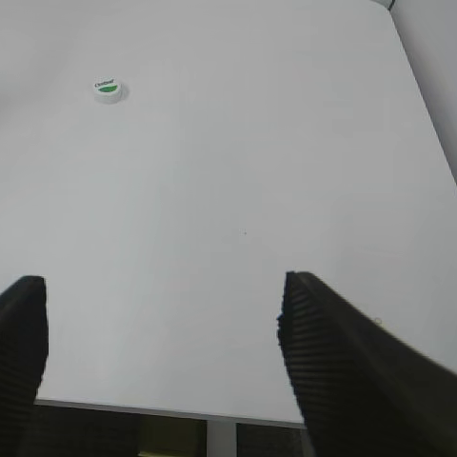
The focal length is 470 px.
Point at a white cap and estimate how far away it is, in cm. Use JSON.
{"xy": [108, 89], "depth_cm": 49.6}
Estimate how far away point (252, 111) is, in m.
0.518
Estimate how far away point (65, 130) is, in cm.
47.0
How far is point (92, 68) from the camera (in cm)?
53.1
